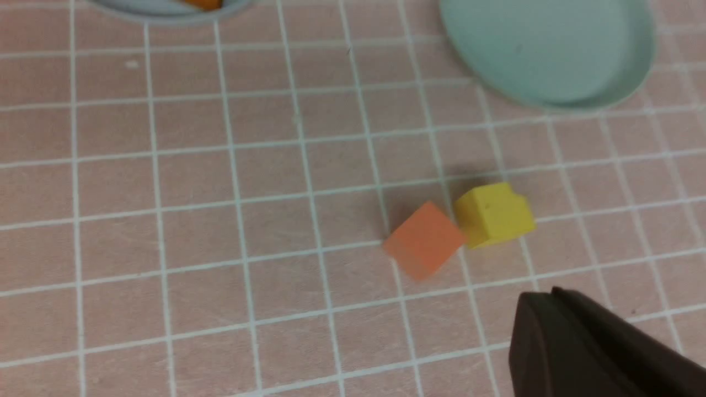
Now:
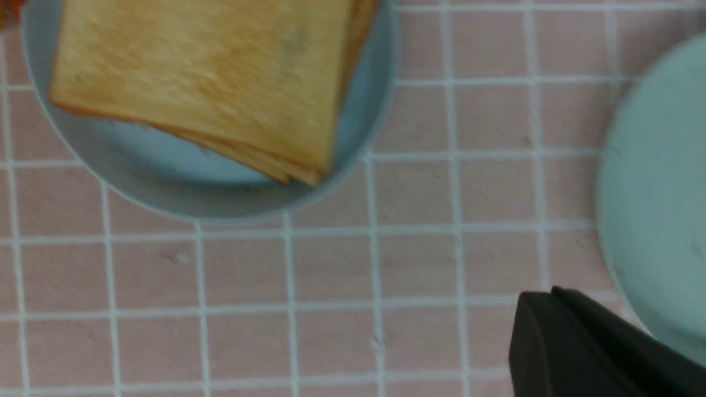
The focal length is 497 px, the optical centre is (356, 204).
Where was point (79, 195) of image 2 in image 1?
[49, 24]
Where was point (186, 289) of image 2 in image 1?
[136, 85]
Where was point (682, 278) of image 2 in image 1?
[515, 67]
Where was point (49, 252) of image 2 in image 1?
[21, 62]
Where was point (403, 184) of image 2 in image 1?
[304, 16]
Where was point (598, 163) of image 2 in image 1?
[440, 1]
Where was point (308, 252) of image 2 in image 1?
[235, 59]
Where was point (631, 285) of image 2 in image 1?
[480, 72]
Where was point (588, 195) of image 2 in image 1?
[438, 20]
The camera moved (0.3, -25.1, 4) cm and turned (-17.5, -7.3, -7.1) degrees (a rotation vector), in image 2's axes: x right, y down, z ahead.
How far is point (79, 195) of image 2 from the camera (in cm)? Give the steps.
In image 1: (49, 24)
Lens distortion: small
Corrected for the turn = (49, 24) rotated by (17.5, 7.3, 7.1) degrees = (120, -194)
Parallax in y = -194 - 195 = -389 px
Pixels from centre = -194 - 204 = -398 px
Depth = (focal length · move down - pixels from centre · move ahead) / parallax = (497 · (-25.1) - (-398) · 4) / (-389) = (-12474.7 - (-1592)) / (-389) = -10882.7 / (-389) = 28.0 cm
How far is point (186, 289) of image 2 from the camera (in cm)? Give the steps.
In image 1: (136, 85)
Lens distortion: small
Corrected for the turn = (136, 85) rotated by (17.5, 7.3, 7.1) degrees = (211, -110)
Parallax in y = -110 - 289 = -399 px
Pixels from centre = -110 - 204 = -314 px
Depth = (focal length · move down - pixels from centre · move ahead) / parallax = (497 · (-25.1) - (-314) · 4) / (-399) = (-12474.7 - (-1256)) / (-399) = -11218.7 / (-399) = 28.1 cm
